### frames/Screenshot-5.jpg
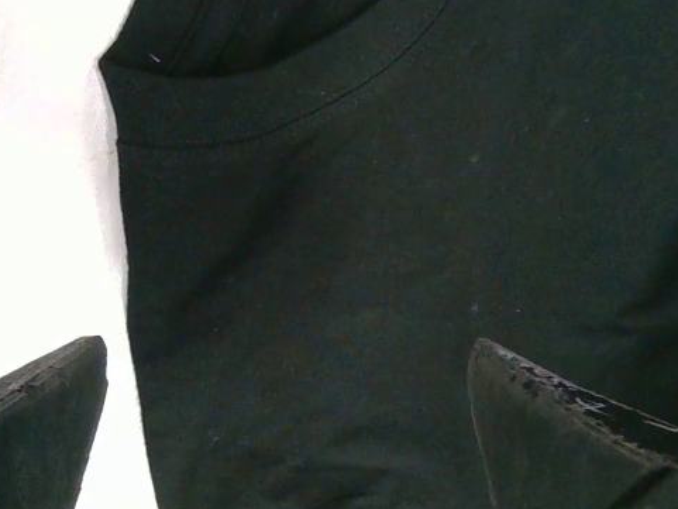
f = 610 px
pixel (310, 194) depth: 0.193 metres
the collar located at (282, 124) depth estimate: 0.182 metres
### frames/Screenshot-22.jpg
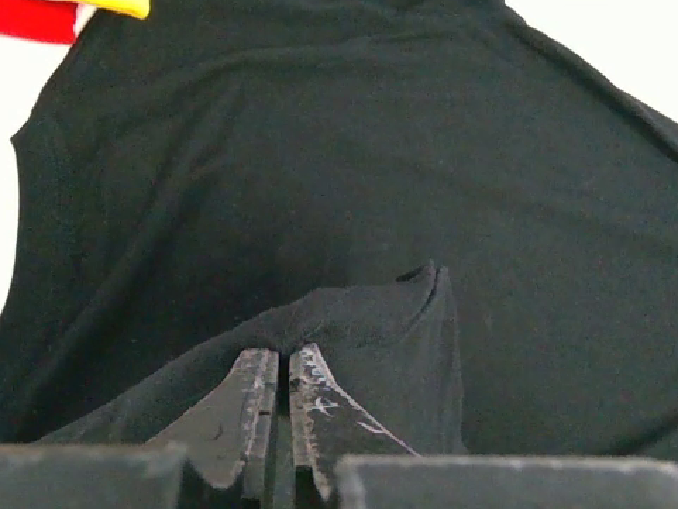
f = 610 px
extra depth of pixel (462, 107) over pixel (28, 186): 0.105 metres
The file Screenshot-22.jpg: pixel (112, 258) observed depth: 0.299 metres
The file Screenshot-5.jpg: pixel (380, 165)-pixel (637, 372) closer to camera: pixel (380, 165)
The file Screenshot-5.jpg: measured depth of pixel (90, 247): 0.175 metres
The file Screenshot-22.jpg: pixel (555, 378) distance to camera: 0.380 metres
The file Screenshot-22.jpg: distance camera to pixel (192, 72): 0.335 metres
